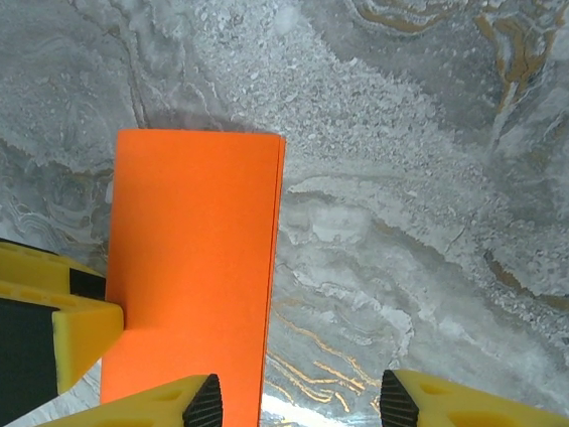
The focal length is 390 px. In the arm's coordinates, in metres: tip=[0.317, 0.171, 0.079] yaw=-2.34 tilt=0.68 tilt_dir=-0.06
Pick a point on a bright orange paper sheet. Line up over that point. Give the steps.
Bright orange paper sheet: pixel (195, 210)
Spot straight below the gripper: (379, 341)
Error right in the image ≈ -0.079 m
Error up in the image ≈ 0.056 m
Image right, in the arm's axes = (cos(yaw), sin(yaw)) = (cos(-2.34), sin(-2.34)) = (-0.696, -0.718)
Image up, in the arm's axes = (-sin(yaw), cos(yaw)) = (0.718, -0.696)
Move = error right * image right + error up * image up = -0.079 * (-0.696, -0.718) + 0.056 * (0.718, -0.696) = (0.095, 0.018) m
Goal = tip + move = (0.317, 0.171) + (0.095, 0.018) = (0.412, 0.189) m
Length of the move = sqrt(0.095^2 + 0.018^2) = 0.097 m
Lined up before the move (within 0.02 m)? 0.097 >= 0.02, so no
